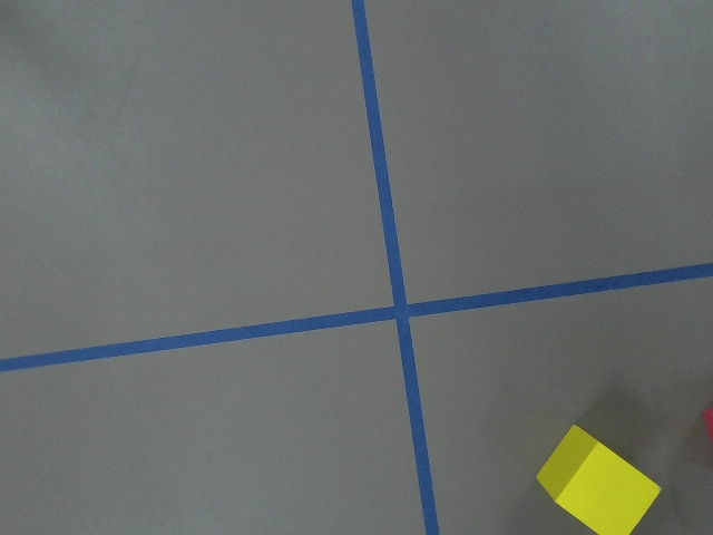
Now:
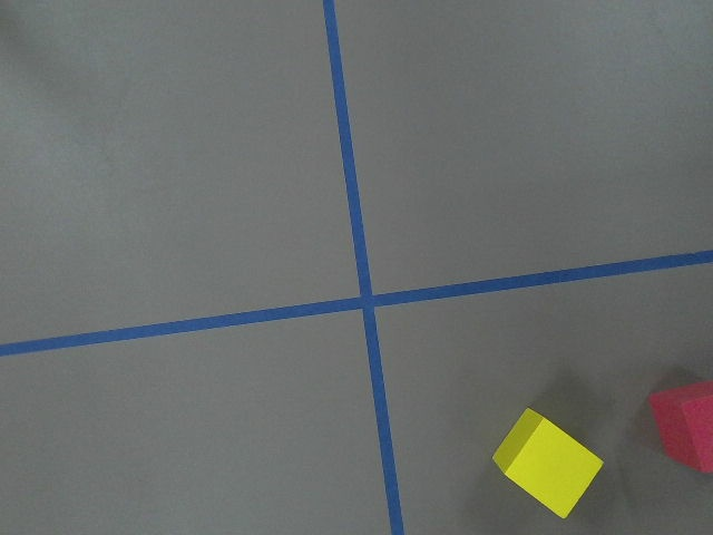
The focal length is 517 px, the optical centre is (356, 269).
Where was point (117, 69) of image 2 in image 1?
[123, 56]
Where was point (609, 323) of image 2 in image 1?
[663, 335]
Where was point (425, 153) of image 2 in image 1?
[463, 148]
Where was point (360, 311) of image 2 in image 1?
[393, 321]
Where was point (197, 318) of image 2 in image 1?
[218, 329]
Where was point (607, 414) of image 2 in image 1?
[659, 431]
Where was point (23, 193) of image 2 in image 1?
[25, 193]
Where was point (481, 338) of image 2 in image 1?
[525, 350]
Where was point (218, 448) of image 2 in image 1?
[244, 468]
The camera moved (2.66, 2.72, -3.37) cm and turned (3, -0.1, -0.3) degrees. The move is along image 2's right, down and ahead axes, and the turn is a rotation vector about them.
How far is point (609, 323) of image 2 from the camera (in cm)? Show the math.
Same point in image 1: (663, 335)
Lens distortion: small
With the camera's turn undone = (663, 335) rotated by (-3, 0.1, 0.3) degrees = (666, 364)
Shift in x = 666 − 609 = 57 px
Pixels from centre = 666 − 356 = 310 px
Depth = (focal length × move right − pixels from centre × move ahead) ÷ shift = (517 × 2.66 − 310 × (-3.37)) ÷ 57 = (1375.22 − (-1044.7)) ÷ 57 = 2419.92 ÷ 57 = 42.5 cm
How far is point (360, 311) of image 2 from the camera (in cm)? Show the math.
Same point in image 1: (393, 321)
Lens distortion: small
With the camera's turn undone = (393, 321) rotated by (-3, 0.1, 0.3) degrees = (394, 349)
Shift in y = 349 − 311 = 38 px
Pixels from centre = 349 − 269 = 80 px
Depth = (focal length × move down − pixels from centre × move ahead) ÷ shift = (517 × 2.72 − 80 × (-3.37)) ÷ 38 = (1406.24 − (-269.6)) ÷ 38 = 1675.84 ÷ 38 = 44.1 cm
